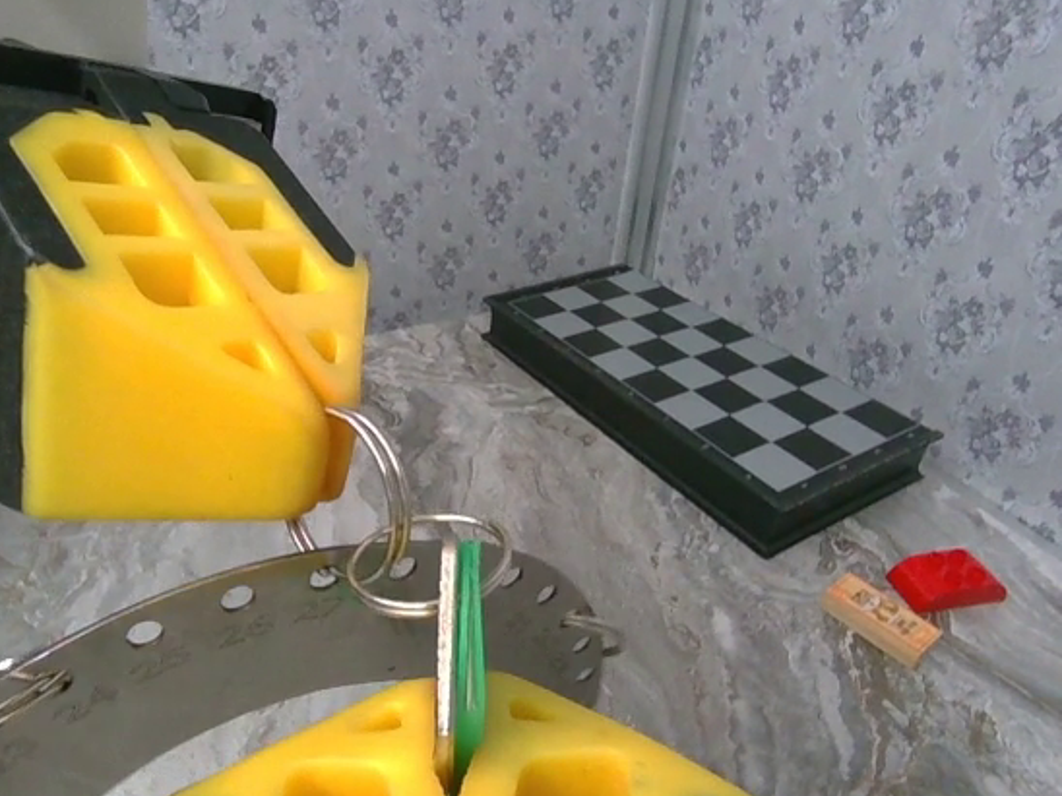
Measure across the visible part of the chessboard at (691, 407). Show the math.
Physical size ≈ 36.7 cm
Opposite edges: (488, 299), (869, 503)
Size in pixels = √((869 − 488)² + (503 − 299)²) = 432 px
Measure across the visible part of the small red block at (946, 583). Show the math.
Physical size ≈ 3.7 cm
Opposite edges: (941, 550), (951, 607)
Size in pixels = √((951 − 941)² + (607 − 550)²) = 58 px
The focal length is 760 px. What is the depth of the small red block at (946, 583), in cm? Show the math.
Depth = focal length × physical size ÷ size in pixels = 760 × 3.7 ÷ 58 = 48.5 cm
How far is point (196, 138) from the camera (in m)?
0.121
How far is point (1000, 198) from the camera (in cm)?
53.3
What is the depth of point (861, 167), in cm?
62.5
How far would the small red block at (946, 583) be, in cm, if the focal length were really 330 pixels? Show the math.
Depth = focal length × physical size ÷ size in pixels = 330 × 3.7 ÷ 58 = 21.1 cm
